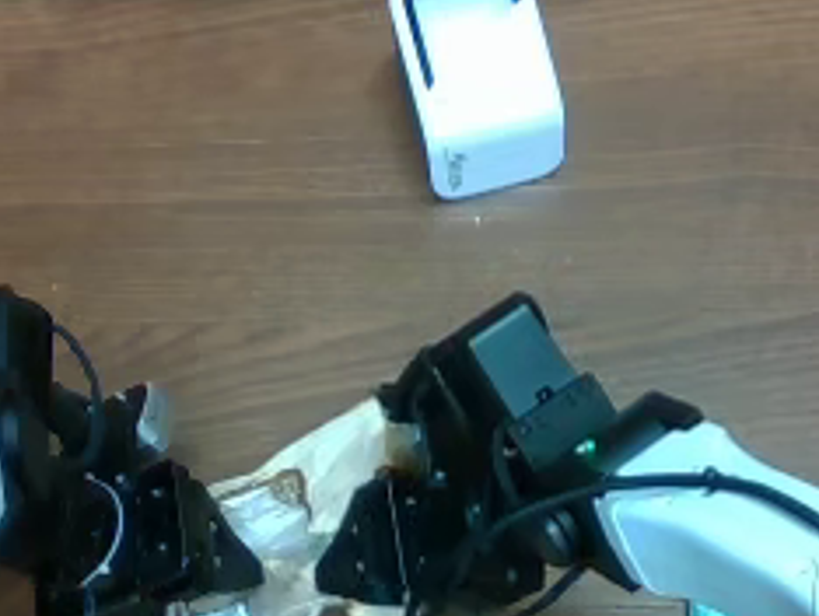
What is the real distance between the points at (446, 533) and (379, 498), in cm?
3.9
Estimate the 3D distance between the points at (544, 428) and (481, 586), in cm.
13.0
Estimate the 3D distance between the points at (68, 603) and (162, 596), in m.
0.053
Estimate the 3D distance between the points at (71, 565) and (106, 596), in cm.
4.1
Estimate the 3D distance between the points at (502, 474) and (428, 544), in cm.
5.8
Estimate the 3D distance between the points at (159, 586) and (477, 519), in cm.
17.2
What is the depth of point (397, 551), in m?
0.818
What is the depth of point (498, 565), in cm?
82.1
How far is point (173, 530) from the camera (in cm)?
82.2
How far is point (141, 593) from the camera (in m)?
0.829
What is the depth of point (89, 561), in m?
0.801
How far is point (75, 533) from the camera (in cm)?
78.6
